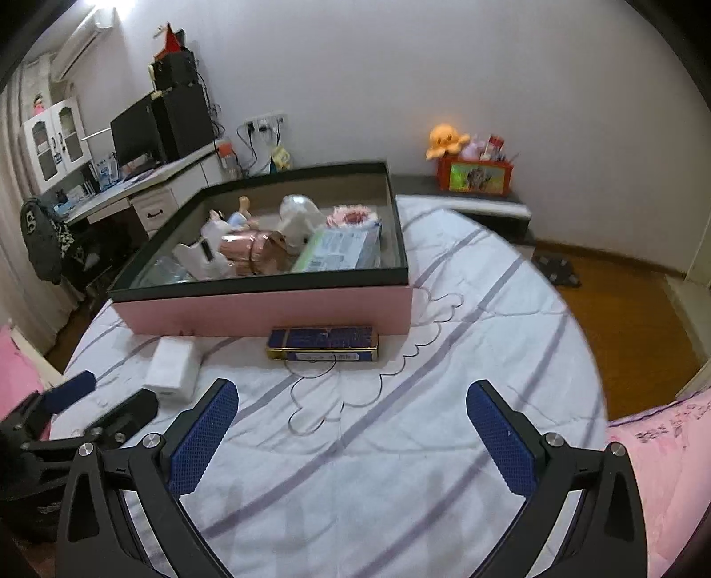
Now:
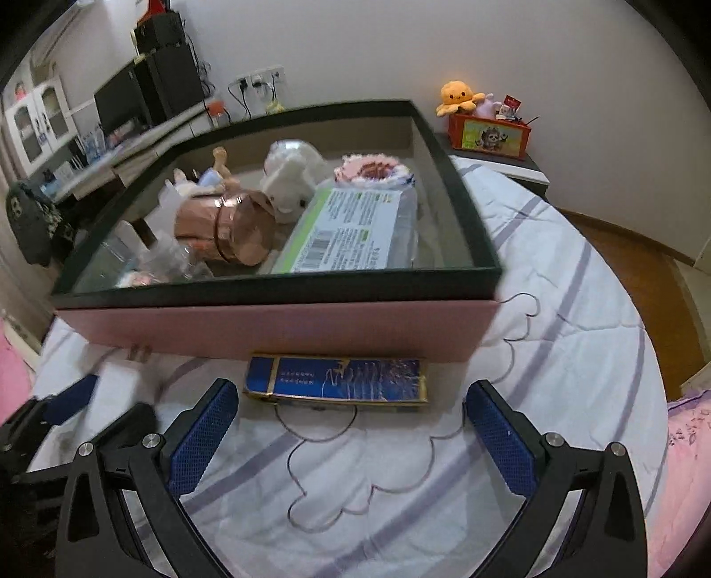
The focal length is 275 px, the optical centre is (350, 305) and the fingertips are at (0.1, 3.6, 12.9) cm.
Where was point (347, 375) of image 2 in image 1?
[329, 336]
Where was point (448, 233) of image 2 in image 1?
[395, 255]
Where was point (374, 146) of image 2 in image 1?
[356, 197]
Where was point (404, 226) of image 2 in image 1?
[367, 252]
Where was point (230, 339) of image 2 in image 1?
[256, 319]
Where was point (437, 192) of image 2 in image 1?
[393, 231]
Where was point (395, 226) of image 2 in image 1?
[361, 253]
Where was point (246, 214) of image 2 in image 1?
[266, 248]
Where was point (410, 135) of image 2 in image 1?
[385, 188]
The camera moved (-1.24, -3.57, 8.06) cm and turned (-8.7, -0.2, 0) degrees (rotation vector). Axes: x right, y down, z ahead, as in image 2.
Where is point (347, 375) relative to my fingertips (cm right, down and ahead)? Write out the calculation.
In image 1: (329, 336)
Lens distortion: small
With the camera's turn undone = (329, 336) rotated by (8.7, 0.2, 0) degrees = (330, 294)
Parallax in y = 294 - 375 = -81 px
Pixels from centre = 294 - 305 = -11 px
Depth = (focal length · move down - pixels from centre · move ahead) / parallax = (275 · (-3.57) - (-11) · 8.06) / (-81) = (-981.75 - (-88.66)) / (-81) = -893.09 / (-81) = 11.0 cm
Right of the camera = (x - centre x) · depth / focal length = (347 - 350) · 11.0 / 275 = -0.1 cm
Down from the camera = (y - centre y) · depth / focal length = (375 - 305) · 11.0 / 275 = 2.8 cm
Offset = (right, down, depth) - fingertips = (-0.1, 2.8, 11.0) - (0.1, 3.6, 12.9) = (-0.2, -0.8, -1.9) cm
Would closing now pinch that exact spot? maybe
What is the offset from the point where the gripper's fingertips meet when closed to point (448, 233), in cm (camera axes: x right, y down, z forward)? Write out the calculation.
In image 1: (395, 255)
Lens distortion: too large to triangulate
Depth by eye ≈ 13.3 cm
Right of the camera ≈ 5.1 cm
Down from the camera ≈ -3.7 cm
Offset = (right, down, depth) - fingertips = (5.1, -3.7, 13.3) - (0.1, 3.6, 12.9) = (5.0, -7.3, 0.4) cm
Would closing now pinch that exact spot? no
